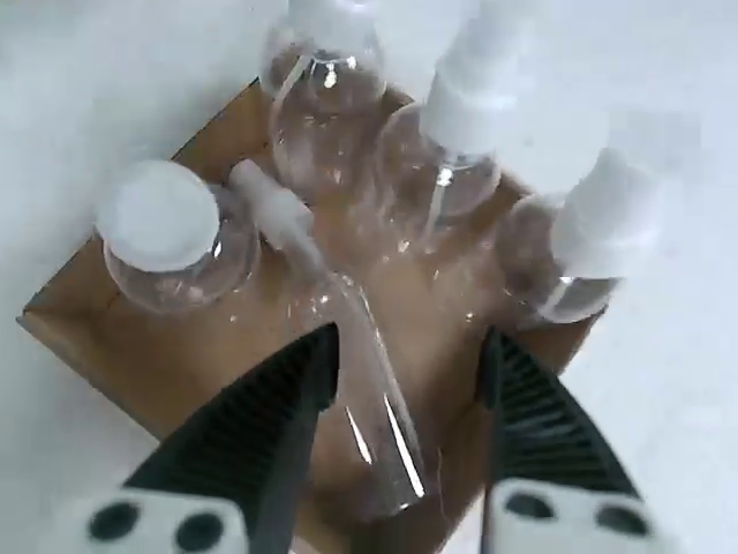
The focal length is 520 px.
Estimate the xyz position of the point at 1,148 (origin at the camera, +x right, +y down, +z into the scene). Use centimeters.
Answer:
(-17.6, -6.0, 24.1)

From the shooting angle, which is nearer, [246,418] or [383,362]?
[246,418]

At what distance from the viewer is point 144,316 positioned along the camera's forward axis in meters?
0.245

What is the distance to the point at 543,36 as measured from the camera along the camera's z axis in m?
0.300

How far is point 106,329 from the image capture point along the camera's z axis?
0.787ft

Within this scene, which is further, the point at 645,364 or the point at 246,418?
the point at 645,364

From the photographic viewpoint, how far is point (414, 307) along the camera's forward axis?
25.8 cm

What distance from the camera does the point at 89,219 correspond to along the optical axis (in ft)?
0.790

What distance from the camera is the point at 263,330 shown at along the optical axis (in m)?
0.251

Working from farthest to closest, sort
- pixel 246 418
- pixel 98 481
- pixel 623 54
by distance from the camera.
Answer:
pixel 623 54, pixel 98 481, pixel 246 418

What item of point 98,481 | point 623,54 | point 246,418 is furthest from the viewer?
point 623,54

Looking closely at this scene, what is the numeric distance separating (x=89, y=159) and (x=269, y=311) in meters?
0.110

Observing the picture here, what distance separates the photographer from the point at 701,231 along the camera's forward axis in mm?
275

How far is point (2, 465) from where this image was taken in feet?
0.706

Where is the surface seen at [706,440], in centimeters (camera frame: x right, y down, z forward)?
(15.5, 7.7, 24.8)

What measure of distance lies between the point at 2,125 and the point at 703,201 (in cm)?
35.4

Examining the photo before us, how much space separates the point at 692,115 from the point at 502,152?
11.7cm

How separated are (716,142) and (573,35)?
10.1 cm

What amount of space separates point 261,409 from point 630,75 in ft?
0.961

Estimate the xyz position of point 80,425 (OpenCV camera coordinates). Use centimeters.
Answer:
(-12.8, 6.3, 22.3)

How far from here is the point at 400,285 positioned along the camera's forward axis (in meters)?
0.260

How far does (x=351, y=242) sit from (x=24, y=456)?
6.64 inches

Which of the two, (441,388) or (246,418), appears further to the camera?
(441,388)
